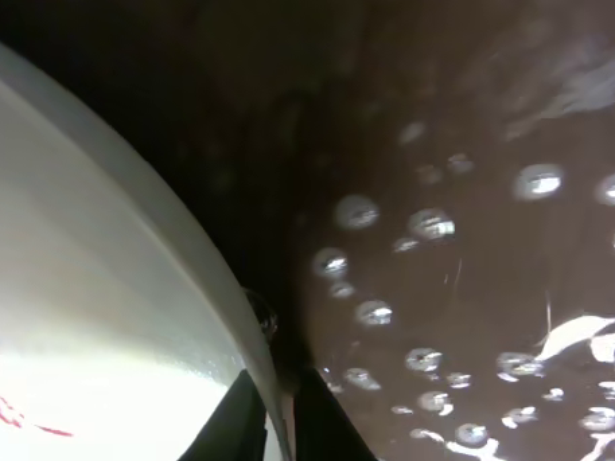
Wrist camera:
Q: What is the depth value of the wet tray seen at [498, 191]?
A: 6.9 cm
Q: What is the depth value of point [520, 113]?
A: 6.3 cm
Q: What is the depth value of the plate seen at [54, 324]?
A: 10.6 cm
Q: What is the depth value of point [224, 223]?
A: 8.2 cm
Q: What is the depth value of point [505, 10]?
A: 5.7 cm
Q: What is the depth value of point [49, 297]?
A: 10.1 cm
